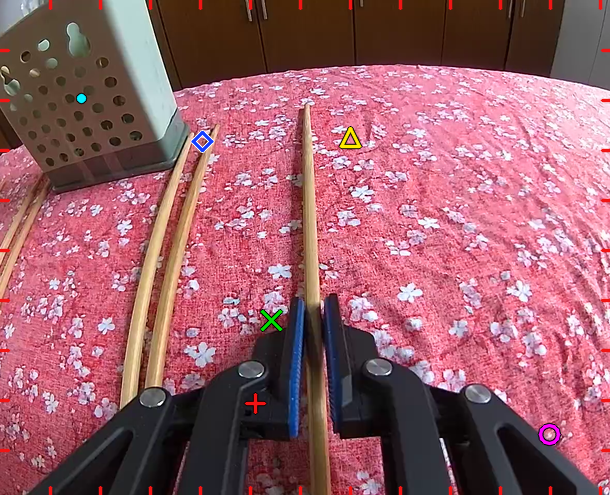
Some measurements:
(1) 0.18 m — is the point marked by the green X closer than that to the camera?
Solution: yes
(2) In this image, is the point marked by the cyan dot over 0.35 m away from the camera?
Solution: no
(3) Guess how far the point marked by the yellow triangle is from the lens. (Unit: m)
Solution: 0.208 m
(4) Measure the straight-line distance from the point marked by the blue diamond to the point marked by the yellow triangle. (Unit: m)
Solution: 0.111 m
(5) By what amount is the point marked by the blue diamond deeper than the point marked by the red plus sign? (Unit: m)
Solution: 0.151 m
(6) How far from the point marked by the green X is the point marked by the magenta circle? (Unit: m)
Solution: 0.131 m
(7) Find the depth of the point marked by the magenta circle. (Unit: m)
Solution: 0.084 m
